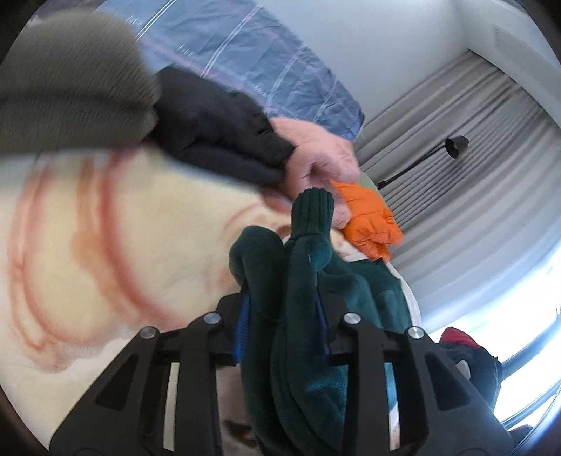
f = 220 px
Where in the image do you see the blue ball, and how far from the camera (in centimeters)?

Not found

Is it the point at <421, 151> or the dark green fleece sweater at <309, 316> that's closer to the camera?

The dark green fleece sweater at <309, 316>

What's the distance to the point at <232, 312> from the camera position?

8.6 centimeters

